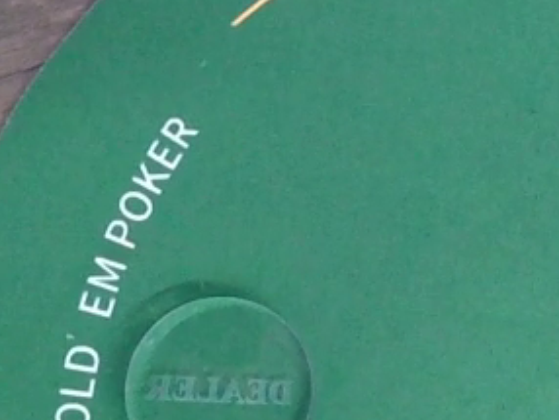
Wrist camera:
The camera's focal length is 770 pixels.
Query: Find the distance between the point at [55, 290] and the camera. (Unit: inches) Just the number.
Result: 10.0
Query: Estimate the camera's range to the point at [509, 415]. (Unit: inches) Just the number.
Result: 10.2
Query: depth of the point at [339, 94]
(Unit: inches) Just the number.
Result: 10.7
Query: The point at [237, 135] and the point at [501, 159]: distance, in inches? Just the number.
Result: 3.7
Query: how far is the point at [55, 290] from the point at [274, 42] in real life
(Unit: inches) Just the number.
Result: 4.4
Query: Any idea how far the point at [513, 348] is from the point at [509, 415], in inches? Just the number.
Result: 0.9
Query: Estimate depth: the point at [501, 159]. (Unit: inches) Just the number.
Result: 10.8
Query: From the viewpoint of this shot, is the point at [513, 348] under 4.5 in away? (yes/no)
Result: No.
